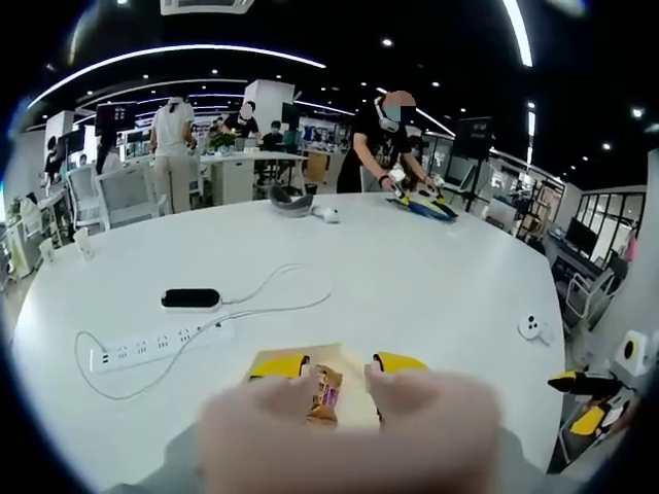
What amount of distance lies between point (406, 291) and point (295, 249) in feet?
0.952

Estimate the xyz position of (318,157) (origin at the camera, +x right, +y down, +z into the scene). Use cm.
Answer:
(-38.4, -200.2, 424.5)

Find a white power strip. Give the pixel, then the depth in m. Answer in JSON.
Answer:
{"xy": [161, 348], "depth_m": 0.225}

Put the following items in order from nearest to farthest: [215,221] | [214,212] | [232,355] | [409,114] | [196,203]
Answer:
1. [232,355]
2. [215,221]
3. [214,212]
4. [409,114]
5. [196,203]

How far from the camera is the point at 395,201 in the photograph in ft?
3.881

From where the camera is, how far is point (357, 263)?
21.00 inches

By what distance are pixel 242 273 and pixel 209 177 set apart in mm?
2887

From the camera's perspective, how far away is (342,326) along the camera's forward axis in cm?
35.0

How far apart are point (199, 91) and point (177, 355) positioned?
6.556 meters

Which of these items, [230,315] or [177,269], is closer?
[230,315]

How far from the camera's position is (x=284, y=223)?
2.222ft

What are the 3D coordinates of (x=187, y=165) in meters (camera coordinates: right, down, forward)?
(-1.394, -0.827, 1.564)

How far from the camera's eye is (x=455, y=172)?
15.797ft

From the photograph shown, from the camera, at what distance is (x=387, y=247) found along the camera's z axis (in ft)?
2.109

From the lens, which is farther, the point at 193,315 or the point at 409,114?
the point at 409,114

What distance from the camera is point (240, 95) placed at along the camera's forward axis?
4.417 meters

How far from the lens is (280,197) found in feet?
2.447

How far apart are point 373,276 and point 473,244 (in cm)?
60.9

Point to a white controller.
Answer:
(529, 327)

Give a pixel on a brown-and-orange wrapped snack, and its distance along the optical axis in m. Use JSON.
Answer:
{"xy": [326, 392], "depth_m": 0.216}
